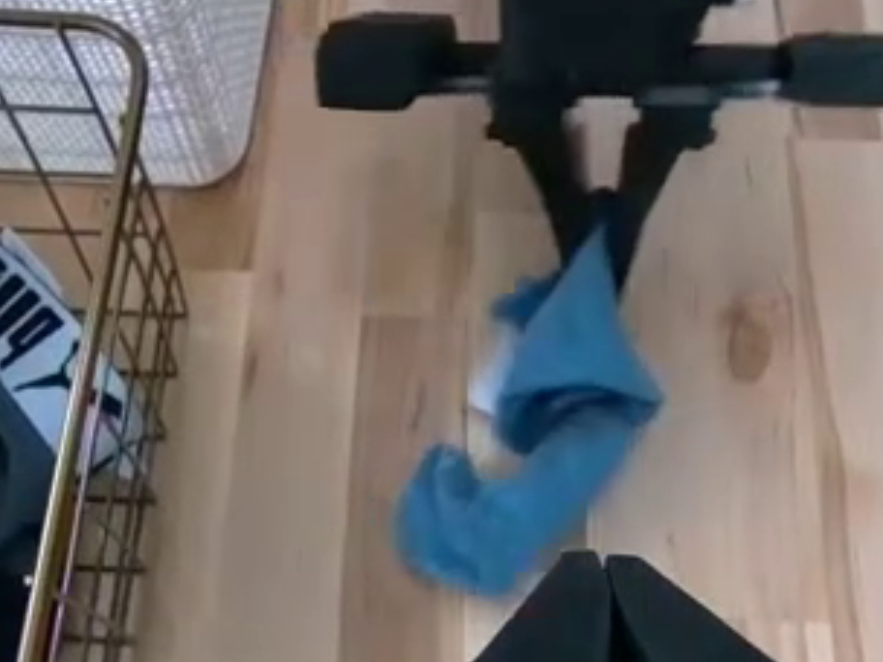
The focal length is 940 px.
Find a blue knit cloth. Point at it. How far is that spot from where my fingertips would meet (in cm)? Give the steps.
Where the fingertips would meet: pixel (608, 617), depth ≈ 11.0 cm
Blue knit cloth: pixel (582, 399), depth ≈ 34.0 cm
Forward = object depth − fingertip depth = 34.0 − 11.0 = 23.0 cm
Right of the fingertips ≈ 1.2 cm
Down from the fingertips ≈ -3.8 cm
Distance = √(forward² + right² + down²) = √(23.0² + 1.2² + (-3.8)²) = 23.3 cm
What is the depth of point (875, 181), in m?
0.407
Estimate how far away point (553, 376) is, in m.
0.331
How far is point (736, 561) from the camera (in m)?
0.348
